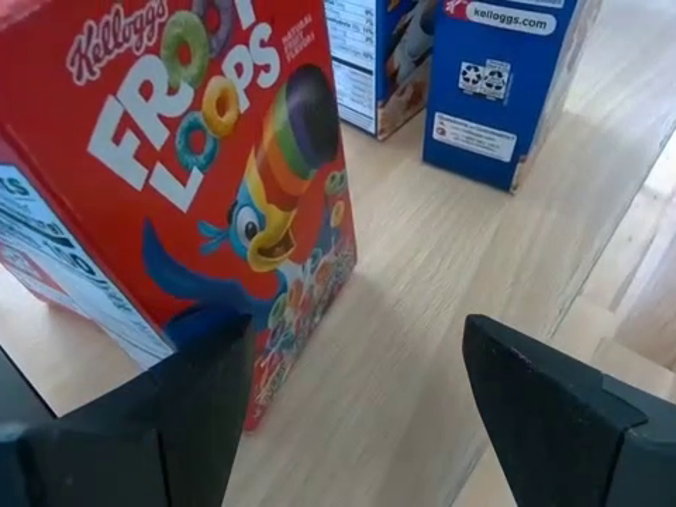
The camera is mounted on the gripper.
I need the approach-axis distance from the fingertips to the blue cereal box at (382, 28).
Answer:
95 mm
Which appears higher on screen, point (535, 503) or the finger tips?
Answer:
the finger tips
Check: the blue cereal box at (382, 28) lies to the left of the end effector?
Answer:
no
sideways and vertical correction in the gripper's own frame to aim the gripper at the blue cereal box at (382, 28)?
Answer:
right by 12 mm, up by 78 mm
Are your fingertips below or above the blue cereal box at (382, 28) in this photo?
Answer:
below
